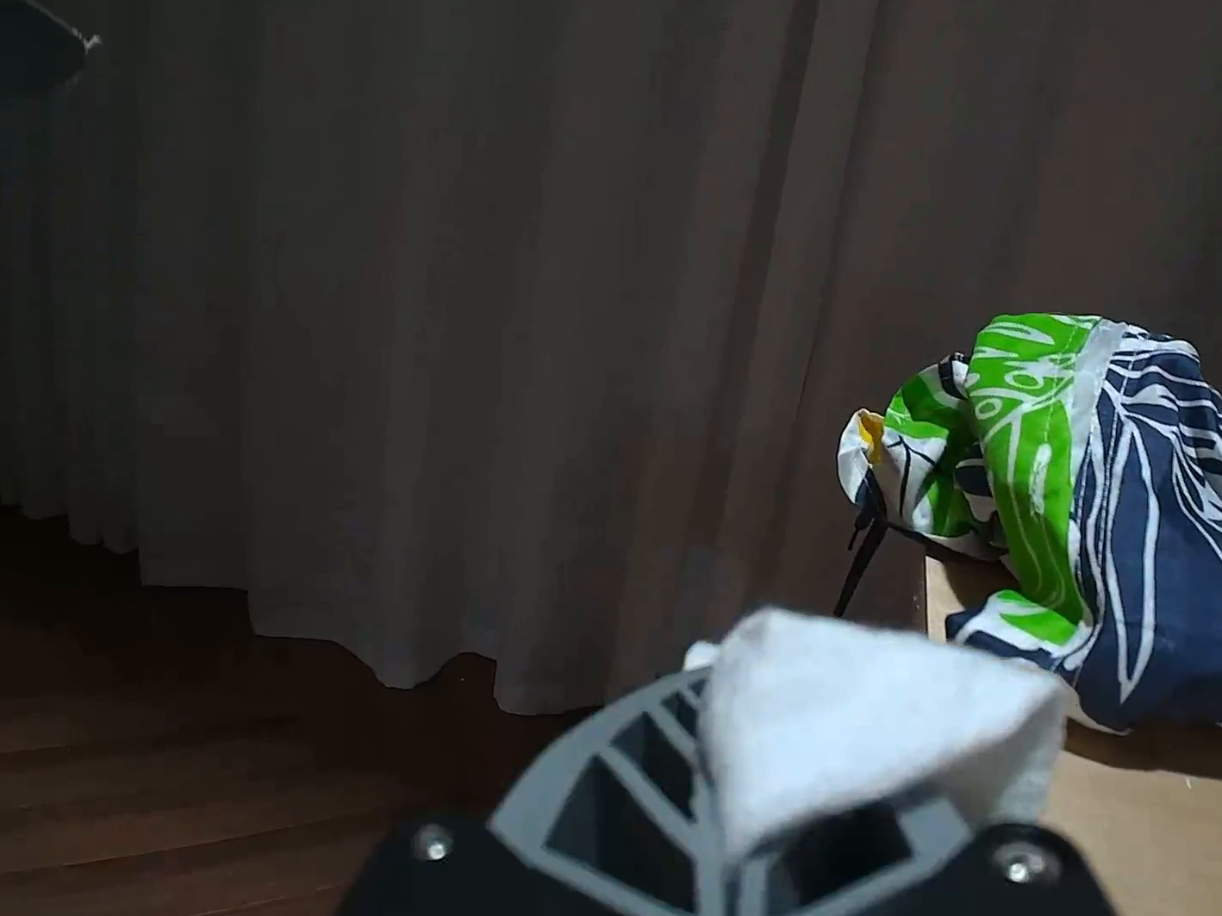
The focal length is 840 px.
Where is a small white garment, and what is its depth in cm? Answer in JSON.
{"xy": [824, 713], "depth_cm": 9.3}
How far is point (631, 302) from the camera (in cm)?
106.4
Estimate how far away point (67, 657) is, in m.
1.16
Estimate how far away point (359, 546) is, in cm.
126.4
